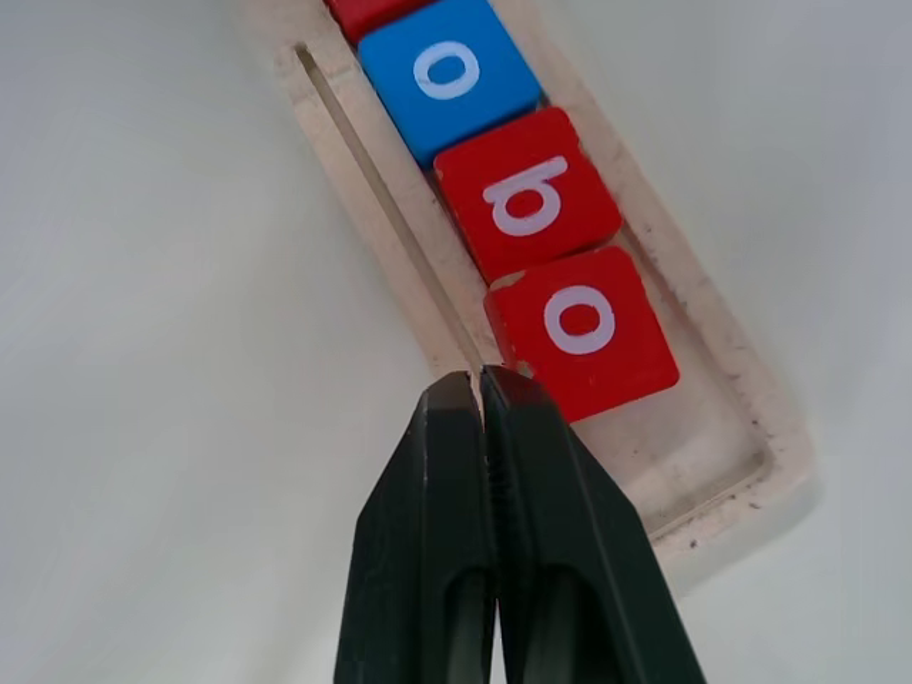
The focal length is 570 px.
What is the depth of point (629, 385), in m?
0.104
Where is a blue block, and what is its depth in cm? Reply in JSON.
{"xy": [451, 46], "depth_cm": 13.0}
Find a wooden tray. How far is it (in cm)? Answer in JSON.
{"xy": [704, 452], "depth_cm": 11.4}
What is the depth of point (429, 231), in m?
0.132
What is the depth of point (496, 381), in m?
0.086
